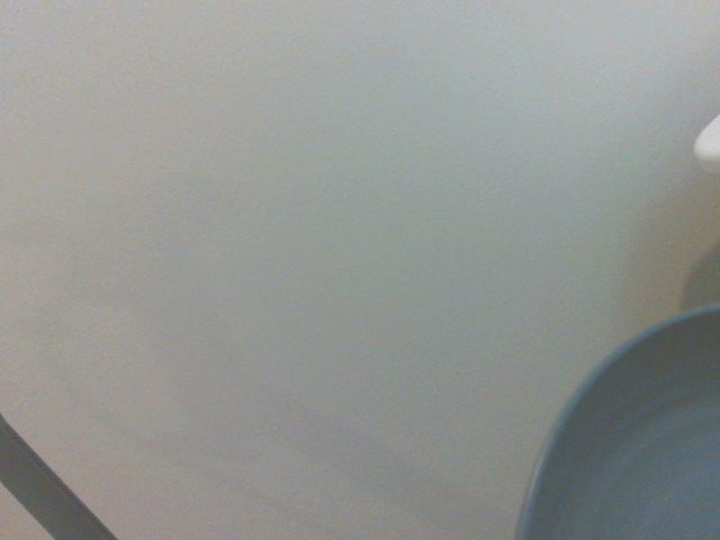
pixel x=131, y=504 depth value = 0.617 m
pixel x=17, y=455 depth from viewpoint = 0.490 m
pixel x=96, y=96 vs pixel x=392, y=358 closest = pixel x=96, y=96
3D distance between pixel x=392, y=358 and pixel x=524, y=136 = 0.253 m
pixel x=182, y=164 observed depth = 0.585 m
pixel x=96, y=96 to pixel x=131, y=504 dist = 0.357 m
pixel x=682, y=52 camera depth = 0.700 m
